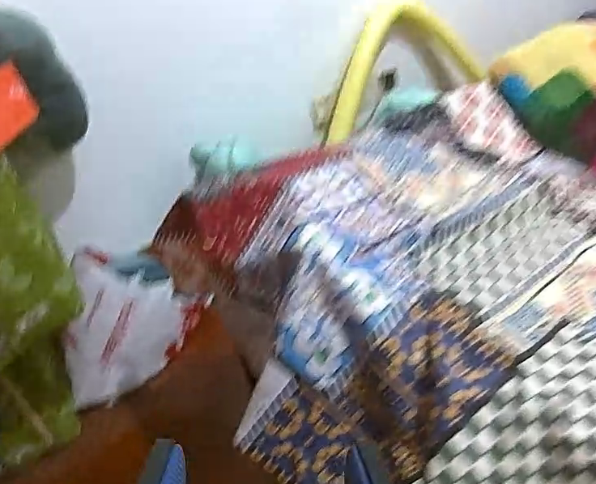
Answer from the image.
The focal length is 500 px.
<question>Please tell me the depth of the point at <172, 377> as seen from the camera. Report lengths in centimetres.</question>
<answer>100.2 centimetres</answer>
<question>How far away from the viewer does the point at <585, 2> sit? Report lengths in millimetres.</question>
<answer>1829 millimetres</answer>
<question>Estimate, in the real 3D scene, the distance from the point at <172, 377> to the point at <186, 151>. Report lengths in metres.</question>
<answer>0.554 metres</answer>
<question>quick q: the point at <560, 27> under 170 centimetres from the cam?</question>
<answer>yes</answer>
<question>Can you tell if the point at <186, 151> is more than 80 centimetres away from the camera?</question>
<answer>yes</answer>
